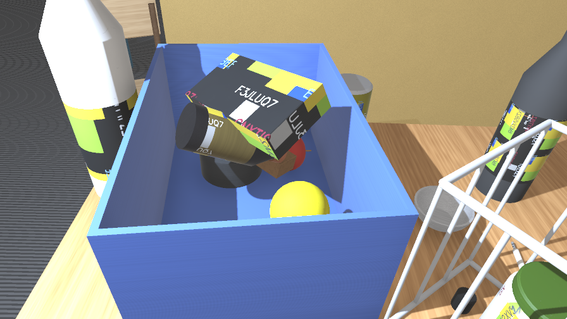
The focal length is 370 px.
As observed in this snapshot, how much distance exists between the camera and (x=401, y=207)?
0.322 metres

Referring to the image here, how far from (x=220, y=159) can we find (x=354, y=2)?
57.6 cm

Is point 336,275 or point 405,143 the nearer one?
point 336,275

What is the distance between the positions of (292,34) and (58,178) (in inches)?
63.58

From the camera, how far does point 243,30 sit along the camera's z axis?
0.925 meters

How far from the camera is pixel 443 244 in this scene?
1.165 ft

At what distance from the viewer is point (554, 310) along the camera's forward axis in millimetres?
318

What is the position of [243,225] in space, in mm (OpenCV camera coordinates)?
(-31, 51, 287)

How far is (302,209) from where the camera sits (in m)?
0.379

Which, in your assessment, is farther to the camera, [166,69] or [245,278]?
[166,69]

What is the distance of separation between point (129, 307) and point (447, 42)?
0.939 m

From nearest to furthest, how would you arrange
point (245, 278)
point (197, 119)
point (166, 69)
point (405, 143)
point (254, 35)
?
point (245, 278) → point (197, 119) → point (166, 69) → point (405, 143) → point (254, 35)

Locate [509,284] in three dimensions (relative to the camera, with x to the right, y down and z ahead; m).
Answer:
(0.219, 0.121, 0.357)

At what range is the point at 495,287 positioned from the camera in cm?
44.9

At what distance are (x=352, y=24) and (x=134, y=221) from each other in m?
0.748

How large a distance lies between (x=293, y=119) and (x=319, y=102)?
0.127 ft

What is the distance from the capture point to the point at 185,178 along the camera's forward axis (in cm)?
57.6

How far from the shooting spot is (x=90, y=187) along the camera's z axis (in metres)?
1.884

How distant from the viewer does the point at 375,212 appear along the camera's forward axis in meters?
0.304

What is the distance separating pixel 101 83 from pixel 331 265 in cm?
32.6

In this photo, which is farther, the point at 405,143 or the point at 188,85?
the point at 405,143

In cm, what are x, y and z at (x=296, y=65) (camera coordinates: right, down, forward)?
(2.2, -15.6, 61.1)

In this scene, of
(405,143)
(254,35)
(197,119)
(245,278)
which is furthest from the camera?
(254,35)
